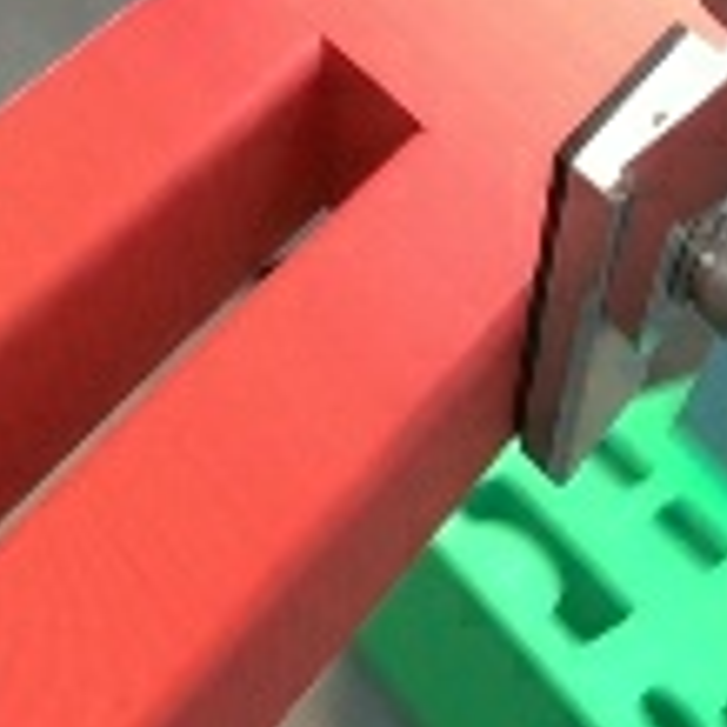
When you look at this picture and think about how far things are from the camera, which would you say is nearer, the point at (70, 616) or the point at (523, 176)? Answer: I'd say the point at (70, 616).
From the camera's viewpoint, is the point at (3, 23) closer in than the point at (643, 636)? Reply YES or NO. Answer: NO
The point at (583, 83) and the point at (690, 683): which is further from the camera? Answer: That's the point at (690, 683).
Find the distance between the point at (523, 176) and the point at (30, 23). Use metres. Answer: 0.38 meters or so.
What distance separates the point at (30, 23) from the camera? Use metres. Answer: I'd say 0.46 meters.
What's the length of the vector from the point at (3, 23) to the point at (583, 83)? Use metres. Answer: roughly 0.37 meters
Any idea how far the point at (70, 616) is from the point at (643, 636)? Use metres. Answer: About 0.28 meters, straight-line.
